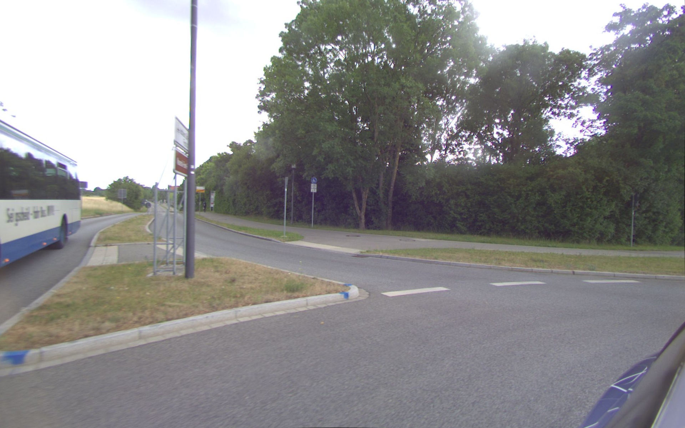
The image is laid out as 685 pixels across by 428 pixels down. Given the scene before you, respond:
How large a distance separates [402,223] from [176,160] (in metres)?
18.8

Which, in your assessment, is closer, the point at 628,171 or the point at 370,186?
the point at 628,171

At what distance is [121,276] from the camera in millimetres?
6395

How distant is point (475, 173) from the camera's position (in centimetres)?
2101

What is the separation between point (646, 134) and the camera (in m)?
19.6

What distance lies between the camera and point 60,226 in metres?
10.5

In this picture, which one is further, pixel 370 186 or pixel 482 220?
pixel 370 186

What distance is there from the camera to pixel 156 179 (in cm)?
669

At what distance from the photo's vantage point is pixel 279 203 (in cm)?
3122

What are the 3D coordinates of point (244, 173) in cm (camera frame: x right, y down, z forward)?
(-798, -296, 3027)

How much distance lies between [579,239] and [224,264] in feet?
59.1

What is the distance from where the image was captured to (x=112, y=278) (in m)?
6.31

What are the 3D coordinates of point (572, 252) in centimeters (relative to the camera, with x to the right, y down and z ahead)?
(870, 153, 1314)

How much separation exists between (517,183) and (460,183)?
4.20 meters

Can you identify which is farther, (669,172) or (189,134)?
(669,172)

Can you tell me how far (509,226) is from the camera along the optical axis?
63.5 feet

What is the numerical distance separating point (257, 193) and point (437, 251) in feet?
76.7

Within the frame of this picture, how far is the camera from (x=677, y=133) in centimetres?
1755

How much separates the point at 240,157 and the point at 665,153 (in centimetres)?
3111

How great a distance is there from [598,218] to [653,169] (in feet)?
10.3

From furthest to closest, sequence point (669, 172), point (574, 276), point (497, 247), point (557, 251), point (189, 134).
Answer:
point (669, 172) → point (497, 247) → point (557, 251) → point (574, 276) → point (189, 134)

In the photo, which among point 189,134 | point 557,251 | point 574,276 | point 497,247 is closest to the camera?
point 189,134

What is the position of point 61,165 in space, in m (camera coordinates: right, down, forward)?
(-8.96, -1.39, 11.46)
